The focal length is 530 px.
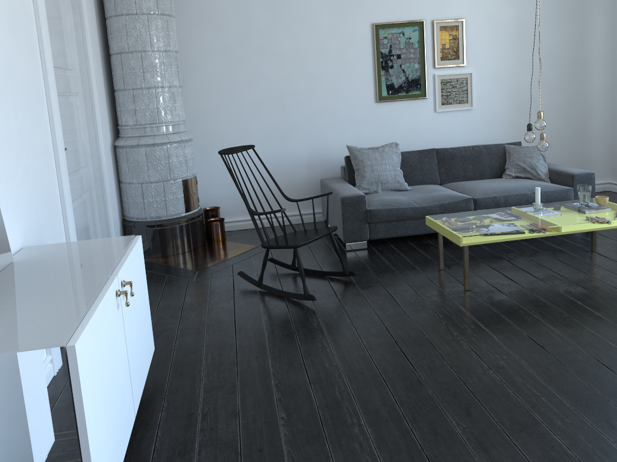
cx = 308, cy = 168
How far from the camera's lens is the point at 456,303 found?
3.35 metres

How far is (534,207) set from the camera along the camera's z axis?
3923mm

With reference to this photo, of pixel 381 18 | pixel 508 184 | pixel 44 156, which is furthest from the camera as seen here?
pixel 381 18

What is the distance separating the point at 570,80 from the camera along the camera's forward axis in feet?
19.4

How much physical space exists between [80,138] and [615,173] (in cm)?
562

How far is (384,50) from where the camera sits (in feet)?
18.2

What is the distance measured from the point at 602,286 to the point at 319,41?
3.37m

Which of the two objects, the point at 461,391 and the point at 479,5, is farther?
the point at 479,5

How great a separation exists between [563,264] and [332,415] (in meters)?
2.41

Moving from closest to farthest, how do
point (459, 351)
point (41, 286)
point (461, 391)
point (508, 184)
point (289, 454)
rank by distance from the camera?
point (289, 454) → point (461, 391) → point (459, 351) → point (508, 184) → point (41, 286)

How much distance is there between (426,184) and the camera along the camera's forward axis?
5302 mm

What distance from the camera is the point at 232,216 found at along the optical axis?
18.1ft

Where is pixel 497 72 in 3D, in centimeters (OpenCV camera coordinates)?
(205, -104, 576)

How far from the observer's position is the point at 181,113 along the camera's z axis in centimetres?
489

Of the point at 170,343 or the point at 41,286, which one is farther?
the point at 41,286

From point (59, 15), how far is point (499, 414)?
361 cm

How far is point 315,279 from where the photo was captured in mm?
3940

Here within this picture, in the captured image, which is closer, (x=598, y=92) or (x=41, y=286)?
(x=598, y=92)

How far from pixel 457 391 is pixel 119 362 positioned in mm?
1468

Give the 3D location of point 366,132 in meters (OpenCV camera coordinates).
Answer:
(0.62, -0.37, 5.63)

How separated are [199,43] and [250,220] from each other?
73.7 inches

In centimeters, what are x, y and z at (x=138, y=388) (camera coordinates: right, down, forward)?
(-73, 95, 227)

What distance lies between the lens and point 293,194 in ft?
18.3
